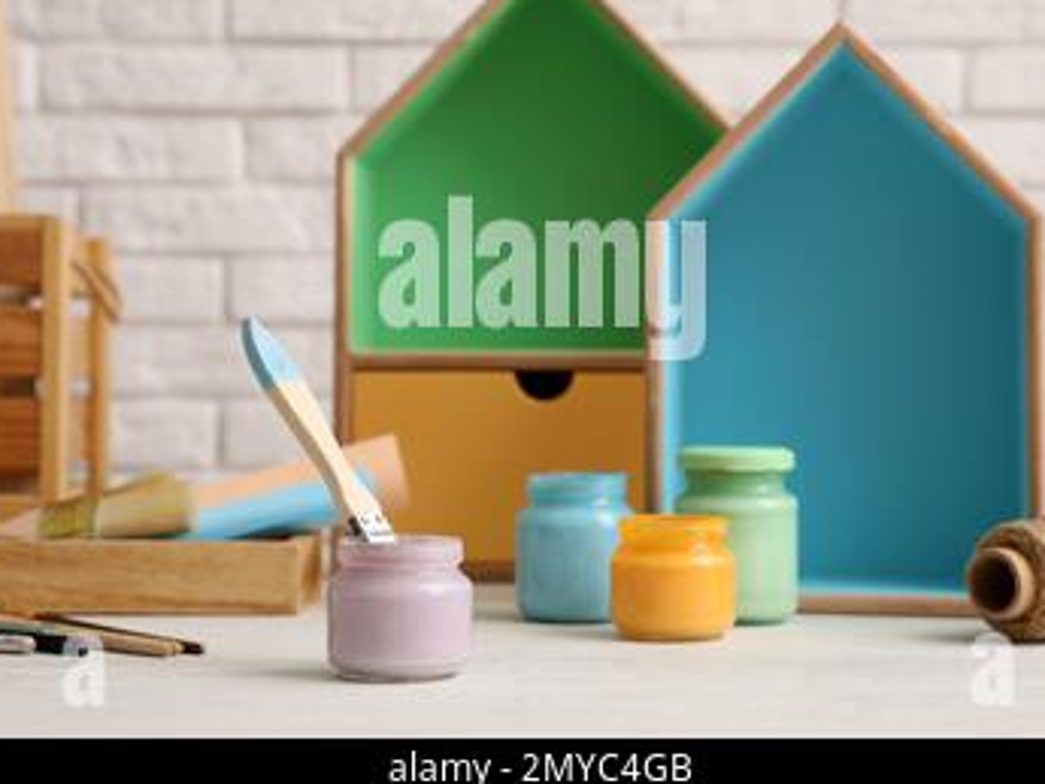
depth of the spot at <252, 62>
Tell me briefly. Looks like 1.93 m.
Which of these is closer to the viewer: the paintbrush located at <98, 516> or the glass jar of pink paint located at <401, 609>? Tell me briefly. The glass jar of pink paint.
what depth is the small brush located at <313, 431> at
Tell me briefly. 1.24 m, roughly.
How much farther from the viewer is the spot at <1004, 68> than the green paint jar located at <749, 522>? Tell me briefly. It's 0.57 m deeper.
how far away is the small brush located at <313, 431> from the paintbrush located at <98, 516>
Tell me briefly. The distance is about 0.21 m.
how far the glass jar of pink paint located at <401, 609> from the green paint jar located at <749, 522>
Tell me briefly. It comes to 0.24 m.
